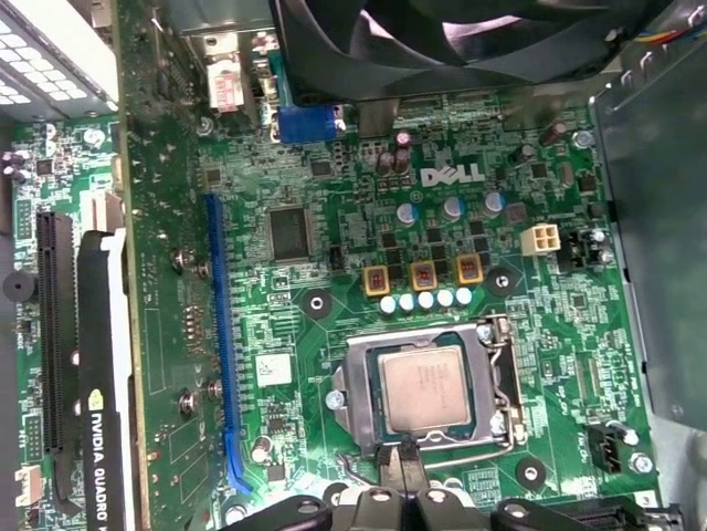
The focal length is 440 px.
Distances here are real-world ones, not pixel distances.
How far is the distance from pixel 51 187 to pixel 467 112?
6.91 inches

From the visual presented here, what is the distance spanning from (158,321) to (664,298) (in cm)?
18.1

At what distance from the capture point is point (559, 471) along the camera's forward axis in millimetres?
170

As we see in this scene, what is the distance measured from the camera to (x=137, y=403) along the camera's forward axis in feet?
0.325

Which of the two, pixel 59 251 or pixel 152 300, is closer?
pixel 152 300

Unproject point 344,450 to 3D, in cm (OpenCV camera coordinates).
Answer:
(-0.4, 7.0, 16.8)

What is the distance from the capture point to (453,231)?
17.9 cm

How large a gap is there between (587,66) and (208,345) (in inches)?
5.75

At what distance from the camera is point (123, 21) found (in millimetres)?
114

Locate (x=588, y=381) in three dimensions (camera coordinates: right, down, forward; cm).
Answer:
(9.4, 4.4, 17.4)

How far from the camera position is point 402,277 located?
0.175 m

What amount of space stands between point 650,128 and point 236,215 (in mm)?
164

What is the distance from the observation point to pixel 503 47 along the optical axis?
125 mm

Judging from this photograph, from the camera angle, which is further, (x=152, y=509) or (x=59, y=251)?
(x=59, y=251)

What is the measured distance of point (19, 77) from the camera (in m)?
0.153

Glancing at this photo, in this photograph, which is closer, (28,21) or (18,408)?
(28,21)

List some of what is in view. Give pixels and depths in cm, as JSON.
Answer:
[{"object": "green board", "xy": [333, 199], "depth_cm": 17.9}, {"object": "cpu", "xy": [425, 389], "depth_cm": 16.6}, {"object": "graphics card", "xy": [101, 377], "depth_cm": 10.1}, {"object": "black fan", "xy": [442, 33], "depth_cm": 11.7}]

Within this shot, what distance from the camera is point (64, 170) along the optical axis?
0.178 m
